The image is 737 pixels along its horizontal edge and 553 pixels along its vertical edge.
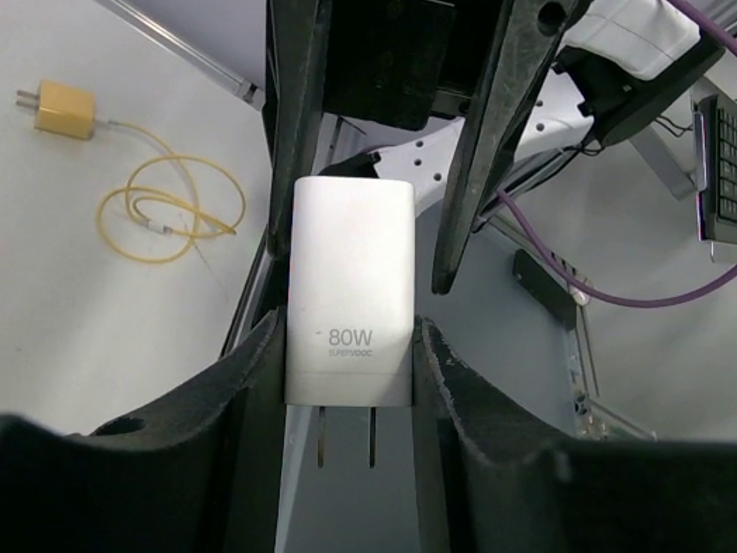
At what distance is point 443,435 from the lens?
0.08 metres

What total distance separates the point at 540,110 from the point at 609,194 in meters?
0.43

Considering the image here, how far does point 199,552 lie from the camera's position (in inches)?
2.75

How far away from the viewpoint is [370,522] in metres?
0.50

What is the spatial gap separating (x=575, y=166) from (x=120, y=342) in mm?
664

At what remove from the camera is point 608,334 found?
39.22 inches

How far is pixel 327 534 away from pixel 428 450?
40.6cm

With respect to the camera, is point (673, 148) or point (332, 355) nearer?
point (332, 355)

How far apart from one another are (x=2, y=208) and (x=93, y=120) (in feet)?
0.39

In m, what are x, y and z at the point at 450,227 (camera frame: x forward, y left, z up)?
(0.150, -0.023, 0.014)

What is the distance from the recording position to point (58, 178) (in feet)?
1.55

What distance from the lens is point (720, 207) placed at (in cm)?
53.2

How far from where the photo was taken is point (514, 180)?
784 mm

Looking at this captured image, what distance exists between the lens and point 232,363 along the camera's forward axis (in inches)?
4.18

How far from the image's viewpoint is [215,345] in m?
0.49

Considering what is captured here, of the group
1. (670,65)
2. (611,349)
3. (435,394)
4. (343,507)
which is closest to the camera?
(435,394)

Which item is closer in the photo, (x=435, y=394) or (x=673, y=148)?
(x=435, y=394)

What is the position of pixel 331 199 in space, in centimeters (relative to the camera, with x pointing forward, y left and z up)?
(13.5, 0.9, 1.9)

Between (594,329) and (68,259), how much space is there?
0.87 m

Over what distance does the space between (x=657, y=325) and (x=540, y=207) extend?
12.12 inches

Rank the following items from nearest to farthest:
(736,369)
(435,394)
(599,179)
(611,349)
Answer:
(435,394) → (599,179) → (736,369) → (611,349)

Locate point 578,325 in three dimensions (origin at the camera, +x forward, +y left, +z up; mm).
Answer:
(902, -347, -81)

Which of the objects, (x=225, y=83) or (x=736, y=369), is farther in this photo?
(x=736, y=369)
